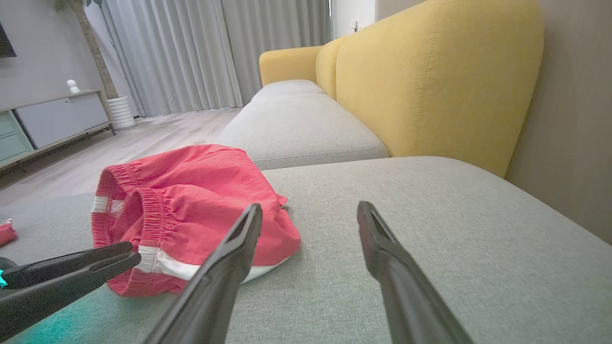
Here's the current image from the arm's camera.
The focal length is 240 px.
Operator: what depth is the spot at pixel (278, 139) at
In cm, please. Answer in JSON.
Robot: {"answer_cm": 69.2}
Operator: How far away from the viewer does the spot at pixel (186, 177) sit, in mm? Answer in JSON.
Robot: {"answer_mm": 253}
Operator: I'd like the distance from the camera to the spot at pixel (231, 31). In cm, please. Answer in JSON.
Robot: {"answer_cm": 310.1}
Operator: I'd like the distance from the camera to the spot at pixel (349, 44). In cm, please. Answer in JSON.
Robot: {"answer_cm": 114.7}
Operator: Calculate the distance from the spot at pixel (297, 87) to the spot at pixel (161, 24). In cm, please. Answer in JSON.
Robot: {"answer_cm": 254.5}
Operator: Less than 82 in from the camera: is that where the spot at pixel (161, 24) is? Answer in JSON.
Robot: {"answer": false}
